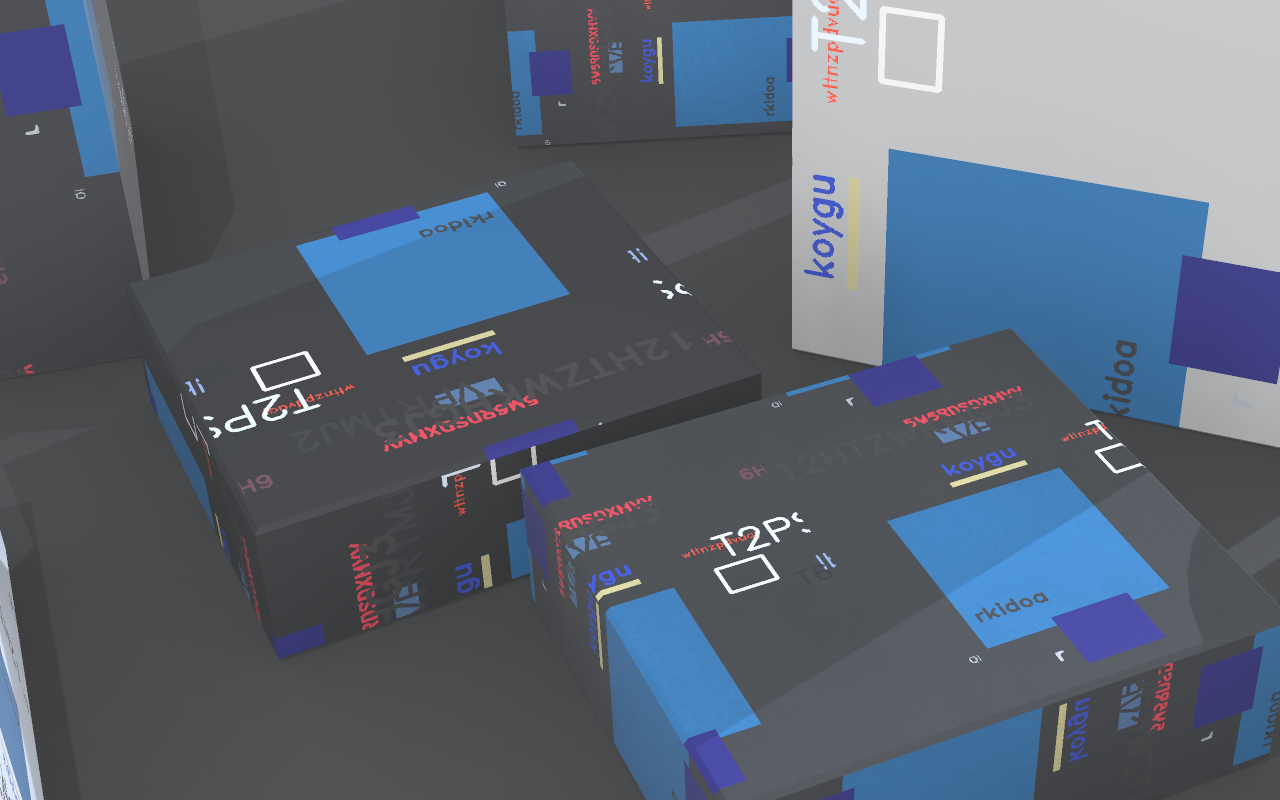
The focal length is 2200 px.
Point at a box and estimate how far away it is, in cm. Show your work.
Location: (416, 390)
Opposite edges: (188, 477), (697, 302)
Size in pixels = √((697 − 188)² + (477 − 302)²) = 538 px
Actual size ≈ 8.8 cm
Depth = focal length × actual size / size in pixels = 2200 × 8.8 / 538 = 36.0 cm
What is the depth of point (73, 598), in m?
0.35
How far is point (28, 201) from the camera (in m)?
0.38
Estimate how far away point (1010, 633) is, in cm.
29.5
